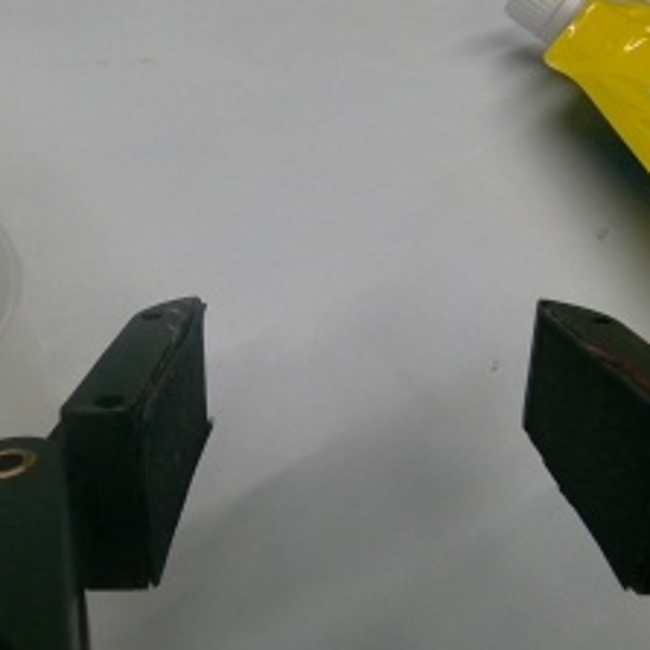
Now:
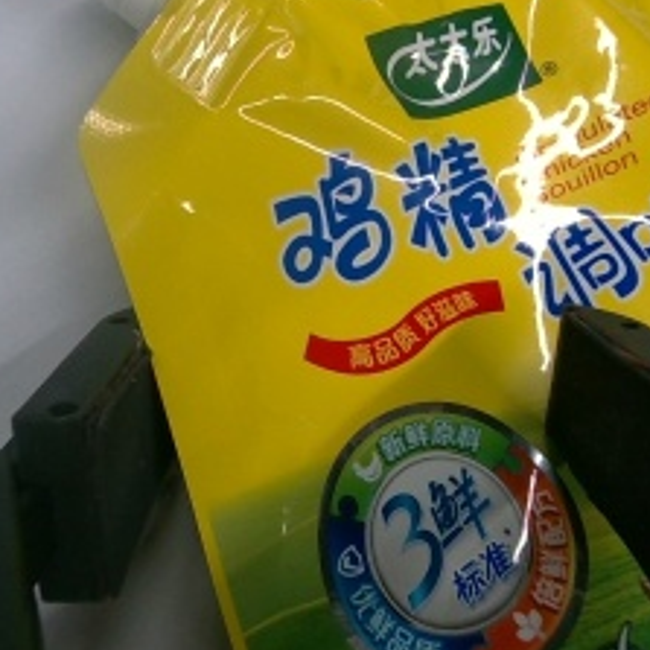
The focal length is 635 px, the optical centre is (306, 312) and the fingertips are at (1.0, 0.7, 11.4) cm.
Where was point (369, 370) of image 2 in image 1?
out of view
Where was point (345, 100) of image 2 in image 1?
out of view
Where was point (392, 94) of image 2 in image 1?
out of view
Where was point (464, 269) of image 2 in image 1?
out of view
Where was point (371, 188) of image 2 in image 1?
out of view
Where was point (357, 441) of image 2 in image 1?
out of view
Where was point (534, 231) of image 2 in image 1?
out of view
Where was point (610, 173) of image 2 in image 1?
out of view
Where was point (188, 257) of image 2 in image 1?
[617, 100]
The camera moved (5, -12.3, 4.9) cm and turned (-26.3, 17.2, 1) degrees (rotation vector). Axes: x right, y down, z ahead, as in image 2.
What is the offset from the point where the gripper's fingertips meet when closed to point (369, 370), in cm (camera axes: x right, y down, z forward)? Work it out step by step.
Same point in image 1: out of view, so can't triangulate
Depth by eye ≈ 10.3 cm
Right of the camera = (x − centre x) × depth ÷ focal length = (369 − 306) × 10.3 ÷ 635 = 1.0 cm
Down from the camera = (y − centre y) × depth ÷ focal length = (370 − 312) × 10.3 ÷ 635 = 0.9 cm
From the fingertips = (right, down, depth) − fingertips = (1.0, 0.9, 10.3) − (1.0, 0.7, 11.4) = (0.0, 0.2, -1.1) cm
If I closed now, would that point be between the fingertips? yes
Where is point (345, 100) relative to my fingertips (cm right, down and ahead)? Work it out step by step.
Same point in image 1: out of view, so can't triangulate
Depth by eye ≈ 11.4 cm
Right of the camera = (x − centre x) × depth ÷ focal length = (345 − 306) × 11.4 ÷ 635 = 0.7 cm
Down from the camera = (y − centre y) × depth ÷ focal length = (100 − 312) × 11.4 ÷ 635 = -3.8 cm
From the fingertips = (right, down, depth) − fingertips = (0.7, -3.8, 11.4) − (1.0, 0.7, 11.4) = (-0.3, -4.5, 0.0) cm
If I closed now, would that point be between the fingertips? no
